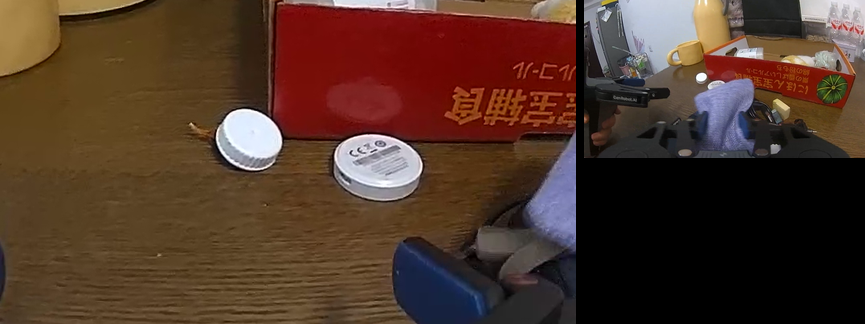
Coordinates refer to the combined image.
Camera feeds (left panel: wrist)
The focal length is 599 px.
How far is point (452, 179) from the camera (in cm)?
25.6
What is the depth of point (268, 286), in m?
0.205
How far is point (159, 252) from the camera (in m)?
0.222
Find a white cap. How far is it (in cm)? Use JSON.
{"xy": [250, 140], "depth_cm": 26.1}
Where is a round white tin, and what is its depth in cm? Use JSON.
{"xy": [378, 168], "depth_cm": 24.9}
